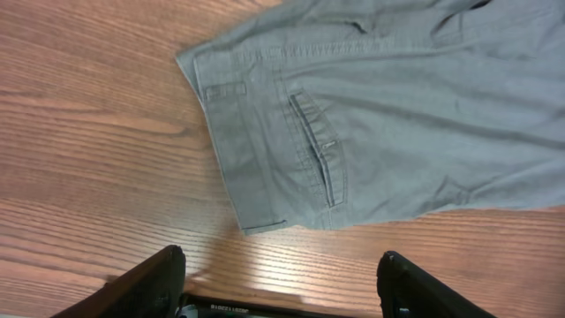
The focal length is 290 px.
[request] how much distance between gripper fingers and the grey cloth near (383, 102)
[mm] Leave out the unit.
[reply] 297
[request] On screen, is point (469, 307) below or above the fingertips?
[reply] below
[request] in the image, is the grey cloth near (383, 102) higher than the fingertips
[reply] yes
